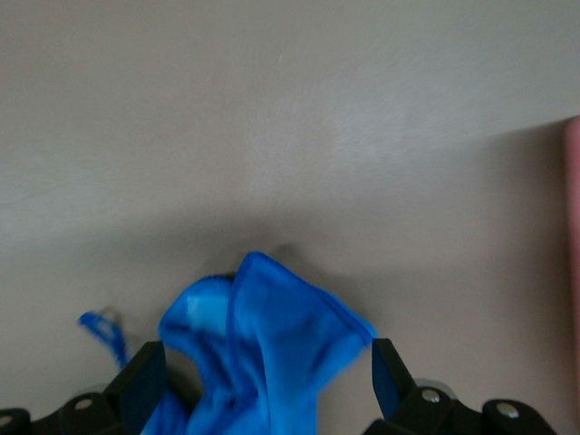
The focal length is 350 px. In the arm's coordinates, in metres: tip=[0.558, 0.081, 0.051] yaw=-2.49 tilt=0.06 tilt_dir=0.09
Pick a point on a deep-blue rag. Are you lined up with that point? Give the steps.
Deep-blue rag: at (266, 337)
Spot straight below the gripper: (275, 320)
Error right in the picture ≈ -0.004 m
Error up in the picture ≈ -0.009 m
Picture right, in the arm's axes = (cos(yaw), sin(yaw)) = (cos(-2.49), sin(-2.49)) = (-0.795, -0.606)
Picture up, in the arm's axes = (-sin(yaw), cos(yaw)) = (0.606, -0.795)
Move = error right · picture right + error up · picture up = -0.004 · (-0.795, -0.606) + (-0.009) · (0.606, -0.795) = (-0.002, 0.010) m
Goal = tip + move = (0.558, 0.081) + (-0.002, 0.010) = (0.556, 0.091) m
Length of the move = √((-0.002)² + 0.010²) = 0.010 m
Lined up (within 0.02 m)? 0.010 < 0.02, so yes
